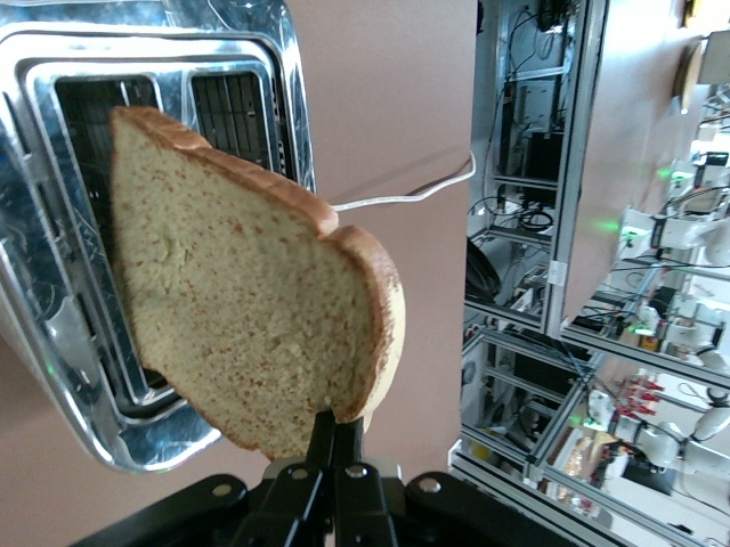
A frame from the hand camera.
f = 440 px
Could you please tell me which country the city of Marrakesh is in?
Marrakesh is in Morocco.
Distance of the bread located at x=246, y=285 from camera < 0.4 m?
Yes.
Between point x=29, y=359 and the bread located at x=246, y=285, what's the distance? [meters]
0.105
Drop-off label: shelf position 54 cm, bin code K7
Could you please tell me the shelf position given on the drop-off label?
The shelf position on the label is 54 cm.
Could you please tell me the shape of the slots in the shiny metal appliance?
Long and rectangular
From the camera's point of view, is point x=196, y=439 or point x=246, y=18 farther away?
point x=196, y=439
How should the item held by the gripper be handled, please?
Gently, to avoid squashing it
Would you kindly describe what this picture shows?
A black gripper holds a slice of bread over a shiny metal toaster on a pinkish-beige table, with metal frames and white robot arms in the background.
